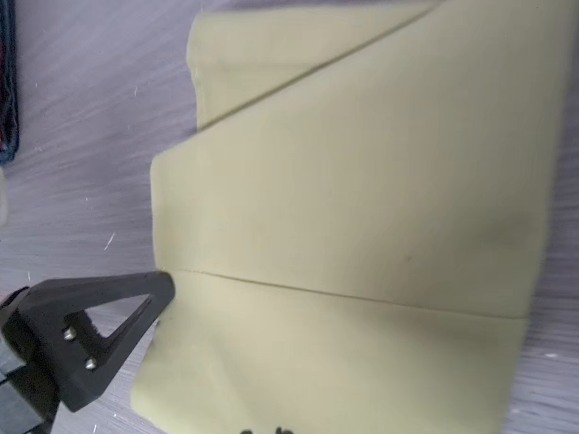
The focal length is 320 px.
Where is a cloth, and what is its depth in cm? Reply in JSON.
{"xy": [351, 198], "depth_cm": 15.1}
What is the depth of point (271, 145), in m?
0.175
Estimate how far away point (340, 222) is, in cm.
15.3
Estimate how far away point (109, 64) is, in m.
0.283
